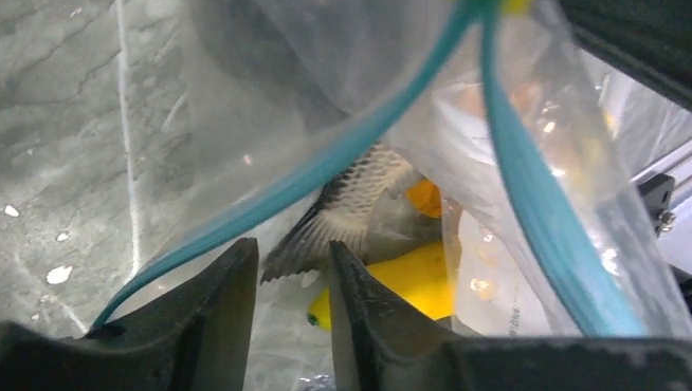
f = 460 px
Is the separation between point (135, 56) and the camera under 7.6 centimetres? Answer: No
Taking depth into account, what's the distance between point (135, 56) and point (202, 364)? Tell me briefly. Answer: Best guess: 10.7 centimetres.
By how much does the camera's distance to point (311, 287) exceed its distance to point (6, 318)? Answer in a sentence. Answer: Point (311, 287) is 7.2 centimetres farther back.
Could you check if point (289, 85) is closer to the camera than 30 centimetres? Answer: Yes
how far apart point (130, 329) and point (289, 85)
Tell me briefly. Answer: Close to 11.4 centimetres.
